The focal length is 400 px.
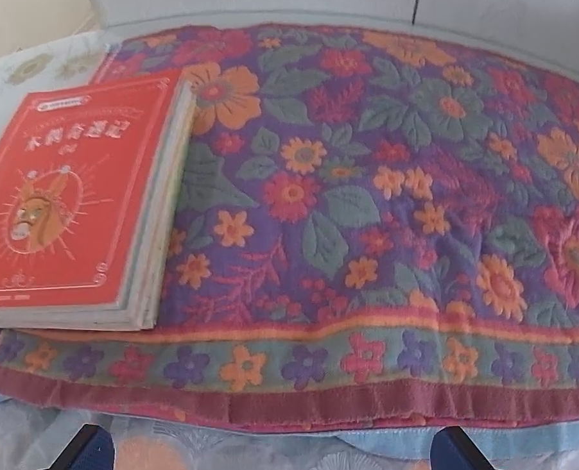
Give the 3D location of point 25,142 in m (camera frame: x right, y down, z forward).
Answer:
(-0.223, -0.092, 0.281)

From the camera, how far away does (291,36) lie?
47.5 centimetres

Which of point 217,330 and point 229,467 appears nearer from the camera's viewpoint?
point 229,467

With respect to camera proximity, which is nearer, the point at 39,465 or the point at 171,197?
the point at 39,465

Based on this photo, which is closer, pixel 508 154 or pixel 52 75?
pixel 508 154

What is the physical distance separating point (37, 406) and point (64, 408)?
0.147 feet

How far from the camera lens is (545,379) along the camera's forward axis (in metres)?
0.234

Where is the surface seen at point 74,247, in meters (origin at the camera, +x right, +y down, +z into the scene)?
(-0.133, 0.003, 0.221)

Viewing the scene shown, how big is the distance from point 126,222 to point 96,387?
10.7cm

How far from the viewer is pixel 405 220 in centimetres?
30.6

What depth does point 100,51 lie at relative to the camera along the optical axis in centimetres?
50.5

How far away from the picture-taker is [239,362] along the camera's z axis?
0.773 ft

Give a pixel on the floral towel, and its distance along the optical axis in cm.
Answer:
(400,209), 31.2 cm

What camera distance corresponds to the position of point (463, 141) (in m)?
0.366

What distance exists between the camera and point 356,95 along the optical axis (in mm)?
397

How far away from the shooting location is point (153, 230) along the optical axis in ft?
0.822

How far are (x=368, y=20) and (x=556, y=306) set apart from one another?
0.476 meters

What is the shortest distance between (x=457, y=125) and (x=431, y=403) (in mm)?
283
